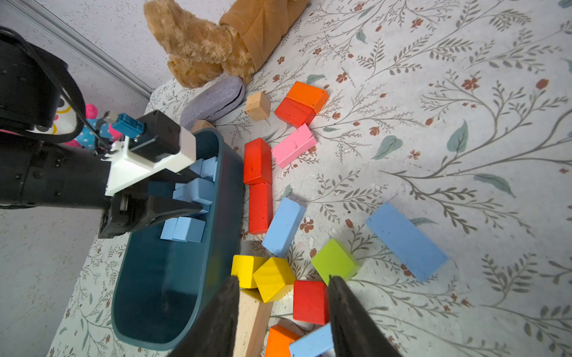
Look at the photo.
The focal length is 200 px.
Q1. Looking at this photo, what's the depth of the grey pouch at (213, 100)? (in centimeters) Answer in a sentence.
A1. From where the picture was taken, the grey pouch at (213, 100) is about 37.0 cm away.

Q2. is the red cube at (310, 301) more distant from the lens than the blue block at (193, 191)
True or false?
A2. False.

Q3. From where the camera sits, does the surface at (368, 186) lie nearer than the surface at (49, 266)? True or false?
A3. True.

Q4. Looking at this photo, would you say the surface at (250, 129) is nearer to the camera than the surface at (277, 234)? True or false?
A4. False.

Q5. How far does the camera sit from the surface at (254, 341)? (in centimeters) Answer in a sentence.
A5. The surface at (254, 341) has a depth from the camera of 19.8 cm.

